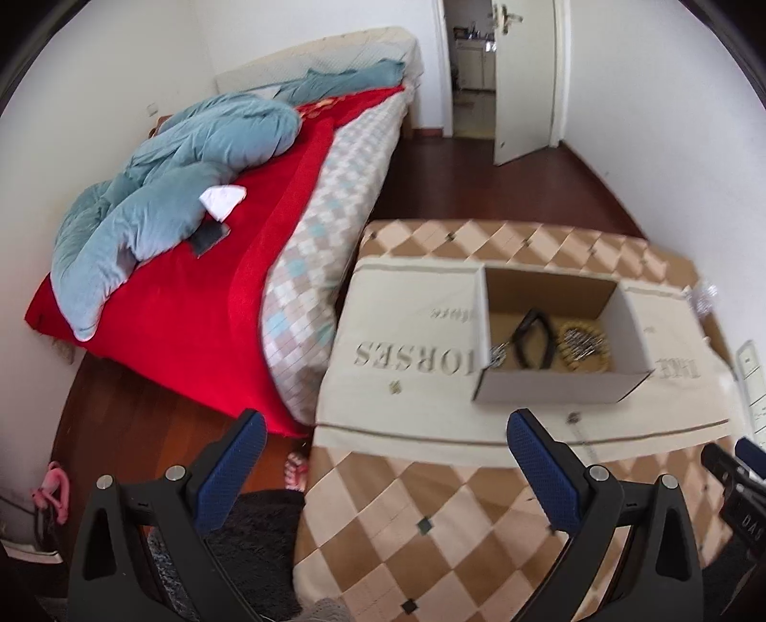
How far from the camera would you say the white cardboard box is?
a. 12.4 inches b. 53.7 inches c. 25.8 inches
a.

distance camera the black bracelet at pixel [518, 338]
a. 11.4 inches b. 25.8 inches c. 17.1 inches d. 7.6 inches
a.

